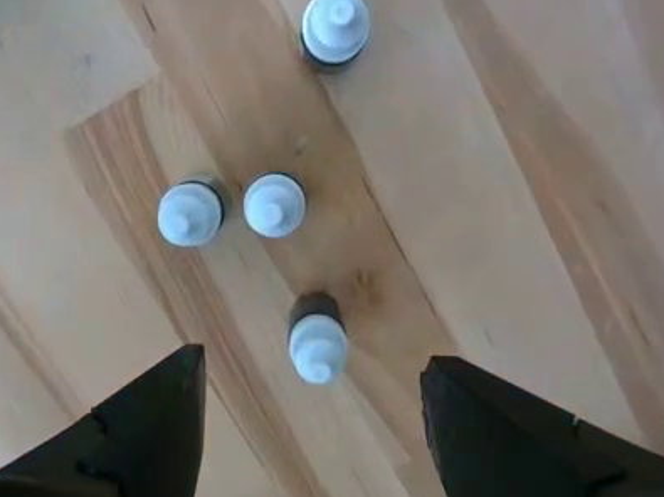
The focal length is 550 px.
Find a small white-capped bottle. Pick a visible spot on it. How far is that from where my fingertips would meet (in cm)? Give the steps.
Where the fingertips would meet: at (320, 371), depth: about 11.0 cm
Small white-capped bottle: at (192, 204), depth: about 14.8 cm
Forward = object depth - fingertip depth = 14.8 - 11.0 = 3.8 cm
Right of the fingertips: about -3.1 cm
Down from the fingertips: about -3.9 cm
Distance = sqrt(forward^2 + right^2 + down^2) = sqrt(3.8^2 + (-3.1)^2 + (-3.9)^2) = 6.3 cm
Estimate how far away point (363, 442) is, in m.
0.207
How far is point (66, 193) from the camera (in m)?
0.188
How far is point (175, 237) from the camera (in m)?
0.148
